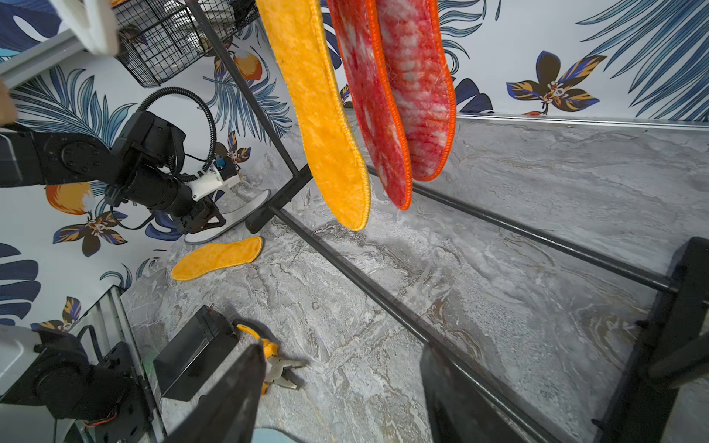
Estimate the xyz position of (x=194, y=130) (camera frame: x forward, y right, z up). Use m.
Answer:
(0.663, -0.400, 0.215)

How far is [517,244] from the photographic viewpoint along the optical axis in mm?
336

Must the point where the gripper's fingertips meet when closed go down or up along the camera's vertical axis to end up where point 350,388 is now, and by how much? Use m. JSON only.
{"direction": "down", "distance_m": 0.145}

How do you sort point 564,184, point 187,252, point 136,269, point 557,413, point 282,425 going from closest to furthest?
point 557,413 → point 282,425 → point 564,184 → point 187,252 → point 136,269

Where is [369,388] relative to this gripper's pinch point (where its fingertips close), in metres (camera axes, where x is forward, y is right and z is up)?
(0.201, 0.030, -0.141)

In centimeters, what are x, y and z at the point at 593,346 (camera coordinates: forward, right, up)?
(24.8, 25.1, -12.2)

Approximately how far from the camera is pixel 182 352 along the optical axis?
1.211ft

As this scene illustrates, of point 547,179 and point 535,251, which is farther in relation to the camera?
point 547,179

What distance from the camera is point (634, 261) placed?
0.28m

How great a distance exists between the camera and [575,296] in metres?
0.28

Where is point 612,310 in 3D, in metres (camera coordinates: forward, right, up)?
(0.260, 0.283, -0.092)

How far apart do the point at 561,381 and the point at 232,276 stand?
505mm

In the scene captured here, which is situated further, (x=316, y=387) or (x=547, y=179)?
(x=547, y=179)

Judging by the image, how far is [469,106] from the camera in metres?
0.55

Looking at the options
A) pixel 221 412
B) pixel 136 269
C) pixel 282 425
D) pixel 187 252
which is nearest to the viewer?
pixel 221 412

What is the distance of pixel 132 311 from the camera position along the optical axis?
1.776 feet

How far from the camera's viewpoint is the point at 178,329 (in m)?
0.46

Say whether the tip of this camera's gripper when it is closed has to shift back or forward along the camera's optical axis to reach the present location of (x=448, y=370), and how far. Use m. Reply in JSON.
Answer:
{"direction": "back", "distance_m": 0.020}

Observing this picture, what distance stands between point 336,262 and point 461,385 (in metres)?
0.33

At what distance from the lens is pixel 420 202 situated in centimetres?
43.8

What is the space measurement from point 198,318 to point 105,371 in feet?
0.53

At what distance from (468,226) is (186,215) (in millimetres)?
491

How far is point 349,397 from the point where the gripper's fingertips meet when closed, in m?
0.25

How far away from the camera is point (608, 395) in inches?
8.88

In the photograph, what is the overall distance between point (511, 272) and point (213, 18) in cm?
67.9

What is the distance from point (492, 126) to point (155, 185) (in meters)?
0.62

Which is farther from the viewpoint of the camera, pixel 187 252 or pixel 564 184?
pixel 187 252
